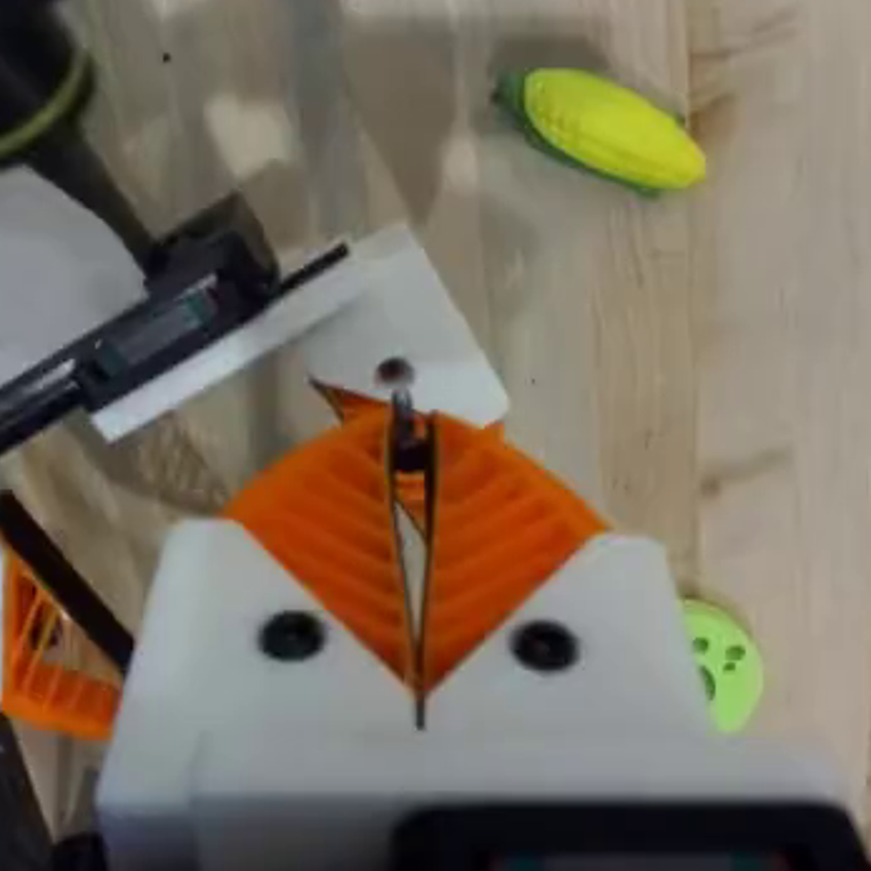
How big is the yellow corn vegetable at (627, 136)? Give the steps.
Actual size ≈ 9.0 cm
Edges: (497, 85), (705, 168)
Size in pixels = sqrt((705 - 497)^2 + (168 - 85)^2) = 224 px
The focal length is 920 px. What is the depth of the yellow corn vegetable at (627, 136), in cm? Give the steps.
Depth = focal length * actual size / size in pixels = 920 * 9.0 / 224 = 37.0 cm
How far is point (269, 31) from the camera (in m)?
0.362
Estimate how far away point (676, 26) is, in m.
0.370
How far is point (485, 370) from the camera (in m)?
0.232
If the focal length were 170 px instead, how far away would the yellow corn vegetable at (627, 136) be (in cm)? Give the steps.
Depth = focal length * actual size / size in pixels = 170 * 9.0 / 224 = 6.8 cm
